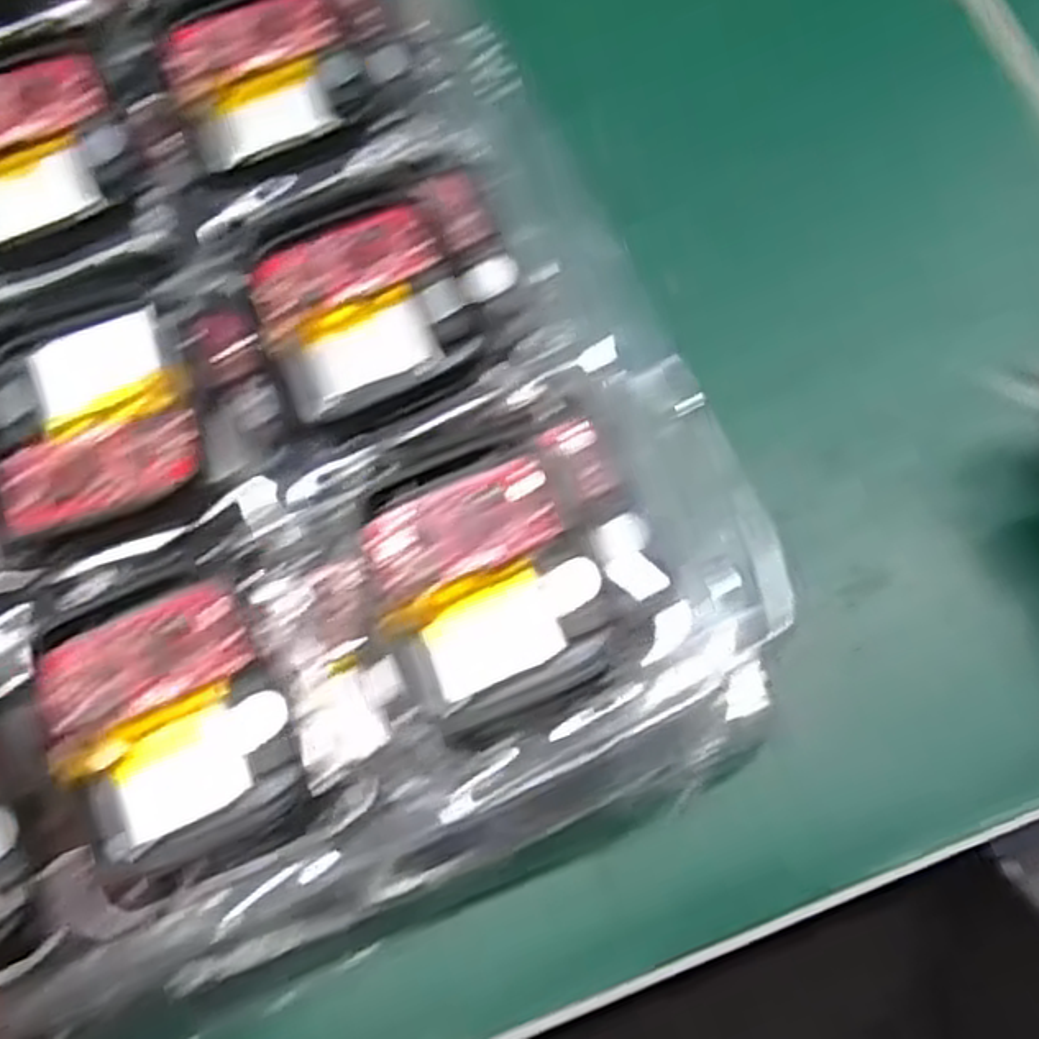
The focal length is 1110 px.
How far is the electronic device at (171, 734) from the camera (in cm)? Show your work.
Edges: (113, 596), (227, 866)
Real size ≈ 4.6 cm
Apparent size = √((227 − 113)² + (866 − 596)²) = 293 px
Depth = focal length × real size / apparent size = 1110 × 4.6 / 293 = 17.4 cm
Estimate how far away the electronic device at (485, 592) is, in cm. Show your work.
Edges: (425, 468), (535, 712)
Real size ≈ 4.4 cm
Apparent size = √((535 − 425)² + (712 − 468)²) = 268 px
Depth = focal length × real size / apparent size = 1110 × 4.4 / 268 = 18.2 cm
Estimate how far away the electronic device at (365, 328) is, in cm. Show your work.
Edges: (293, 215), (392, 419)
Real size ≈ 4.0 cm
Apparent size = √((392 − 293)² + (419 − 215)²) = 227 px
Depth = focal length × real size / apparent size = 1110 × 4.0 / 227 = 19.6 cm
